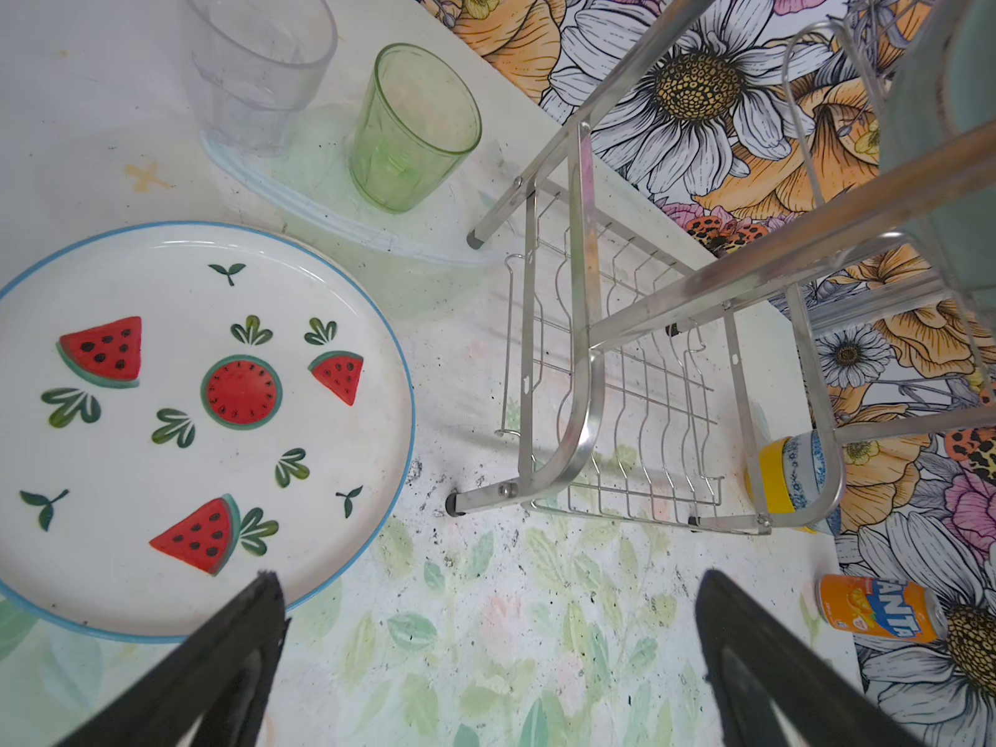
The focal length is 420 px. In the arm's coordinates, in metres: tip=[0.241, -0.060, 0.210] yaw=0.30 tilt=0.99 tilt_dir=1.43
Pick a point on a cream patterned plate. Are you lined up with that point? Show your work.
Cream patterned plate: pixel (169, 439)
Spot straight below the gripper: (310, 570)
Gap right in the image ≈ -0.076 m
Gap up in the image ≈ 0.059 m
Image right, in the arm's axes = (cos(yaw), sin(yaw)) = (cos(0.30), sin(0.30)) = (0.955, 0.296)
Image up, in the arm's axes = (-sin(yaw), cos(yaw)) = (-0.296, 0.955)
Move = gap right * image right + gap up * image up = -0.076 * (0.955, 0.296) + 0.059 * (-0.296, 0.955) = (-0.090, 0.034) m
Goal = tip + move = (0.241, -0.060) + (-0.090, 0.034) = (0.151, -0.026) m
Length of the move = sqrt((-0.090)^2 + 0.034^2) = 0.096 m
Lined up (within 0.02 m)? 0.096 >= 0.02, so no
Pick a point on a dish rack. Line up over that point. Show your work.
Dish rack: pixel (597, 330)
Spot straight below the gripper: (310, 570)
Gap right in the image ≈ 0.096 m
Gap up in the image ≈ 0.106 m
Image right, in the arm's axes = (cos(yaw), sin(yaw)) = (cos(0.30), sin(0.30)) = (0.955, 0.296)
Image up, in the arm's axes = (-sin(yaw), cos(yaw)) = (-0.296, 0.955)
Move = gap right * image right + gap up * image up = 0.096 * (0.955, 0.296) + 0.106 * (-0.296, 0.955) = (0.060, 0.130) m
Goal = tip + move = (0.241, -0.060) + (0.060, 0.130) = (0.301, 0.070) m
Length of the move = sqrt(0.060^2 + 0.130^2) = 0.143 m
Lined up to begin with (within 0.02 m)? 0.143 >= 0.02, so no
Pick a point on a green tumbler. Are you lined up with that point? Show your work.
Green tumbler: pixel (402, 177)
Spot straight below the gripper: (310, 570)
Gap right in the image ≈ 0.021 m
Gap up in the image ≈ 0.248 m
Image right, in the arm's axes = (cos(yaw), sin(yaw)) = (cos(0.30), sin(0.30)) = (0.955, 0.296)
Image up, in the arm's axes = (-sin(yaw), cos(yaw)) = (-0.296, 0.955)
Move = gap right * image right + gap up * image up = 0.021 * (0.955, 0.296) + 0.248 * (-0.296, 0.955) = (-0.053, 0.243) m
Goal = tip + move = (0.241, -0.060) + (-0.053, 0.243) = (0.188, 0.183) m
Length of the move = sqrt((-0.053)^2 + 0.243^2) = 0.249 m
Lined up (within 0.02 m)? 0.249 >= 0.02, so no
